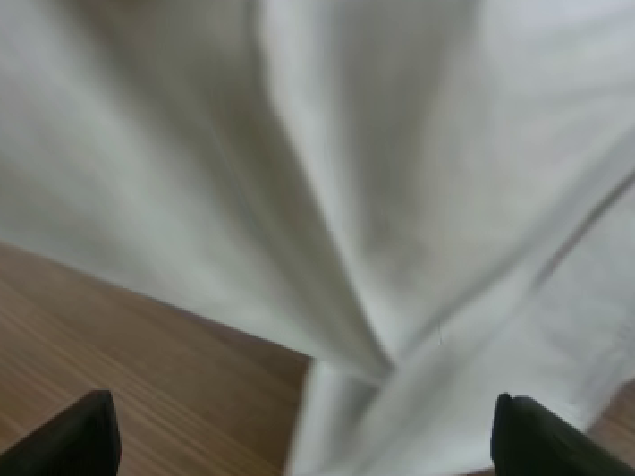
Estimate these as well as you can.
**Question:** What's the distance to the spot at pixel (553, 258) from the camera position in m?
**Answer:** The distance from the camera to the spot at pixel (553, 258) comes out to 0.178 metres.

**Question:** From the viewpoint of this shot, is the spot at pixel (199, 380) under 0.12 metres away? Reply YES or NO.
**Answer:** NO.

**Question:** Where along the depth axis is the spot at pixel (93, 451), counting from the camera in m?
**Answer:** The camera is separated from the spot at pixel (93, 451) by 0.085 metres.

**Question:** What is the Euclidean distance between the spot at pixel (93, 451) and the spot at pixel (553, 258) in m?
**Answer:** distance from the spot at pixel (93, 451) to the spot at pixel (553, 258) is roughly 0.142 metres

**Question:** From where this photo was taken, how far away is the spot at pixel (582, 25) in m?
**Answer:** The depth of the spot at pixel (582, 25) is 0.153 metres.

**Question:** What distance is the spot at pixel (619, 126) from the camera at in m?
**Answer:** The spot at pixel (619, 126) has a depth from the camera of 0.160 metres.

**Question:** From where this photo was taken, how far away is the spot at pixel (496, 52) in m?
**Answer:** The distance from the camera to the spot at pixel (496, 52) is 0.162 metres.

**Question:** Is the separation between the spot at pixel (442, 206) and the camera under 0.4 metres? Reply YES or NO.
**Answer:** YES.

